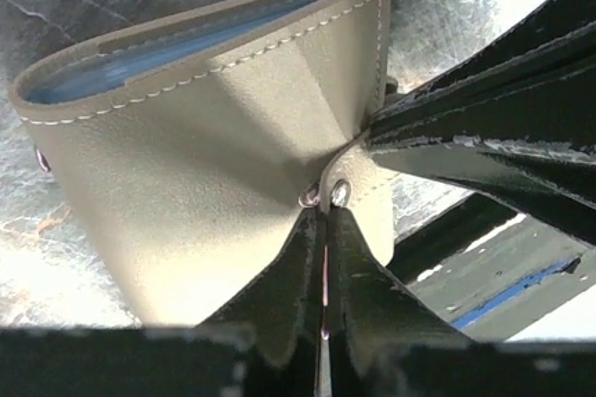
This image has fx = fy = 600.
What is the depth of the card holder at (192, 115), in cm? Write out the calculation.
Physical span ≈ 8.0 cm
Opposite edges: (76, 215), (387, 41)
Apparent span = √((387 - 76)² + (215 - 41)²) = 356 px
Depth = focal length · physical span / apparent span = 600 · 8.0 / 356 = 13.5 cm
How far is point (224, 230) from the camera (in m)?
0.149
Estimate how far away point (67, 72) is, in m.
0.114
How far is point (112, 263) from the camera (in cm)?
14.6
